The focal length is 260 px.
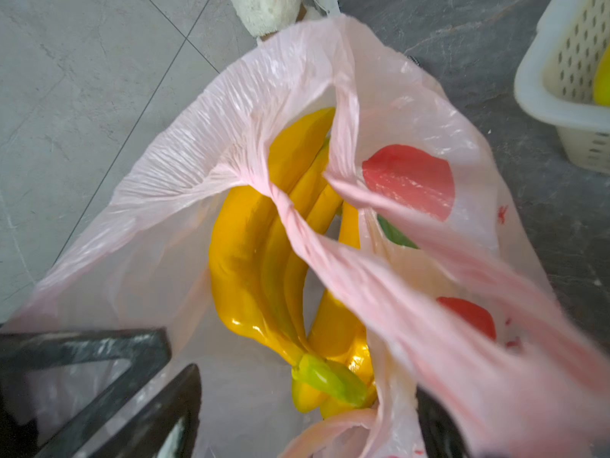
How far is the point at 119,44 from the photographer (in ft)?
1.25

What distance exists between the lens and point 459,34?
327 millimetres

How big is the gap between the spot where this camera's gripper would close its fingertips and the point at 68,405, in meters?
0.10

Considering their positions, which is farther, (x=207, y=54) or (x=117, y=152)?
(x=207, y=54)

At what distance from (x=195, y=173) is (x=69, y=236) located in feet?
1.38

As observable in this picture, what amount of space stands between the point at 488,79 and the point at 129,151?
0.52 meters

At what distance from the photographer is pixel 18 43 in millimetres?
322

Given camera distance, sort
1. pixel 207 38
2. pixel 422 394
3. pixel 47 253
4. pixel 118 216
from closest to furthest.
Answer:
pixel 422 394 < pixel 118 216 < pixel 47 253 < pixel 207 38

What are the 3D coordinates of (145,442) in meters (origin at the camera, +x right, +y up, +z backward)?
(-0.039, -0.049, -0.064)

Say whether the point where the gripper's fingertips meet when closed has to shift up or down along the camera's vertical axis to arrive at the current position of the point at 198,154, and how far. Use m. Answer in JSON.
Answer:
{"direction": "up", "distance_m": 0.086}

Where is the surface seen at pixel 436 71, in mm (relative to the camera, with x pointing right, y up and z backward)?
(172, 192, -328)

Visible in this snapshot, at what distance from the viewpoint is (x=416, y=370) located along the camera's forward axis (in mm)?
84

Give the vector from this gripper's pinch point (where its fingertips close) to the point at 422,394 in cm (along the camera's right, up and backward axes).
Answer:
(3.6, -0.1, 1.0)

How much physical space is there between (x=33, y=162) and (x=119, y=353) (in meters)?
0.41

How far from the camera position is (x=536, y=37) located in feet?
0.54

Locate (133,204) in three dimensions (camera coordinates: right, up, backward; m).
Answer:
(-0.085, 0.011, -0.129)

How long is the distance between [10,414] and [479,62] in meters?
0.45

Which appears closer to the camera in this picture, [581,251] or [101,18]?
[581,251]

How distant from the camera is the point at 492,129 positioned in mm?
261

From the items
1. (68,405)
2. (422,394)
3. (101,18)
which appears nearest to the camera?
(422,394)

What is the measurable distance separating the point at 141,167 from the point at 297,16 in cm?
31.7

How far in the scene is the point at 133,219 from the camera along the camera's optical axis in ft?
0.42

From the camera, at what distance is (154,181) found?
0.428 ft

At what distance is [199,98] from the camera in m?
0.13

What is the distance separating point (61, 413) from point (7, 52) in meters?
0.43

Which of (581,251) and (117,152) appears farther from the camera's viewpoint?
(117,152)

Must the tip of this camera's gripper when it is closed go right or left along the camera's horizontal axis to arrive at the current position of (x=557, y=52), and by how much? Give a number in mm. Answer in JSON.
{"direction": "right", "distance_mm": 161}
